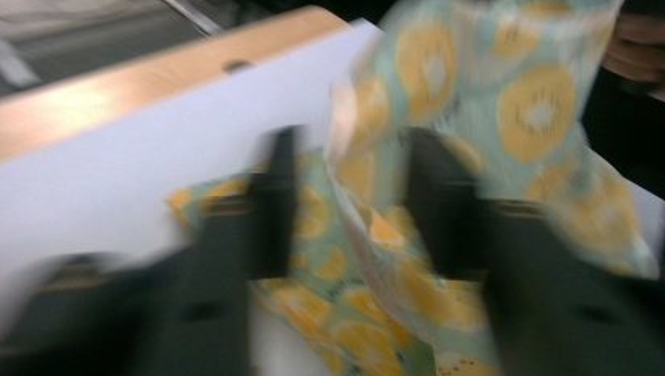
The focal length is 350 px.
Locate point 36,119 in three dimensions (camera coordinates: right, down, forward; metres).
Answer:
(-0.287, -0.067, 0.336)

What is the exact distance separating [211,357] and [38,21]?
1853mm

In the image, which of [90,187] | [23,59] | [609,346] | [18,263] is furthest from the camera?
[23,59]

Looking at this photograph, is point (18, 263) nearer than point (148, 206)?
Yes

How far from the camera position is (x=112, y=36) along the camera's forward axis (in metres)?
1.403

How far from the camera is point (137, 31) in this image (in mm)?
1461

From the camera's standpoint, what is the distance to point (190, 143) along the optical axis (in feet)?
1.123

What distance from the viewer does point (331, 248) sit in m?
0.277

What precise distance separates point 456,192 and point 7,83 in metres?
1.536

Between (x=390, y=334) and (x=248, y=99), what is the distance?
0.964 feet

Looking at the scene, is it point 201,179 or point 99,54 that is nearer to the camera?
point 201,179

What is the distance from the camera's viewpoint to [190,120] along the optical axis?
0.362 meters

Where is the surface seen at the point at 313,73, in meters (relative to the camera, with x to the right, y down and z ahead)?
(-0.025, -0.152, 0.468)

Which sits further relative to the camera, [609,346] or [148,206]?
[148,206]

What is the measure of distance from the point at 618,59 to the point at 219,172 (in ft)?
1.139

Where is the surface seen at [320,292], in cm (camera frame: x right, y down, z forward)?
(-0.9, 7.5, 25.3)

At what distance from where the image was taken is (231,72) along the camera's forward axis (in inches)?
17.83

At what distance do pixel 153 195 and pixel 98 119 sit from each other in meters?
0.127

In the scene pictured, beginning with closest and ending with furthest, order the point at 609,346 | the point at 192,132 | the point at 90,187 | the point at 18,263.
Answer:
the point at 609,346 → the point at 18,263 → the point at 90,187 → the point at 192,132

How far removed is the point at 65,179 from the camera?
0.942 ft

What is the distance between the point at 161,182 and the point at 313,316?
7.03 inches

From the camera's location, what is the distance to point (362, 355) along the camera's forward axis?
9.19 inches

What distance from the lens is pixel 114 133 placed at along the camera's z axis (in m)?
0.328
